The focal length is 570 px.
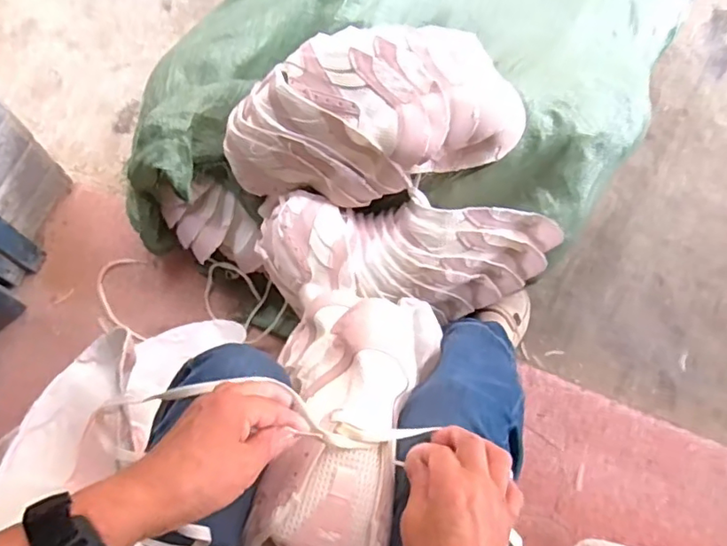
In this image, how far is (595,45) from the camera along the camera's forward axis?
0.821 meters

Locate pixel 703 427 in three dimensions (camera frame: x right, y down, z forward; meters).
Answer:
(0.530, 0.241, 0.899)

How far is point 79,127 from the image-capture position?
111.1 cm

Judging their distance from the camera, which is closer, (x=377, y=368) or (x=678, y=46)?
(x=377, y=368)

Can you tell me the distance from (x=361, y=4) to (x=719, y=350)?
797 millimetres

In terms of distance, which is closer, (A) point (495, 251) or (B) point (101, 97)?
(A) point (495, 251)

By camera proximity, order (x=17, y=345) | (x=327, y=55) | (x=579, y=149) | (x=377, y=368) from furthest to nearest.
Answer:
(x=17, y=345)
(x=579, y=149)
(x=327, y=55)
(x=377, y=368)

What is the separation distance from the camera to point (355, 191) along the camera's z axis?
2.432 ft

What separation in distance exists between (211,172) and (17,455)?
463 mm

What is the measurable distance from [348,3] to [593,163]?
435 millimetres

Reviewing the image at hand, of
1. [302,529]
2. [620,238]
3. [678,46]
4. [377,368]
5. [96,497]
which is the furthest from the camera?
[678,46]

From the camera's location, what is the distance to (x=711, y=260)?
1.051 meters

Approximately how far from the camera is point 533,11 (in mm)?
850

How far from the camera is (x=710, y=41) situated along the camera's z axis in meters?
1.272

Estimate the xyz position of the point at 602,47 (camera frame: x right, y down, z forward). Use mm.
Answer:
(341, -322, 821)

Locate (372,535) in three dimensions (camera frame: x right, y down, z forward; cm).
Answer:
(0.7, 18.8, 40.9)

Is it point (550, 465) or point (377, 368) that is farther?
point (550, 465)

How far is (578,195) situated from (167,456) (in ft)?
2.195

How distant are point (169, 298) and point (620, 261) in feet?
2.611

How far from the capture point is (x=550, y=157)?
79.1cm

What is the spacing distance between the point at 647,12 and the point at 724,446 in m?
0.689

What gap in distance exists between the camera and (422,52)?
0.696 m

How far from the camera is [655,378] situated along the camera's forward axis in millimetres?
938
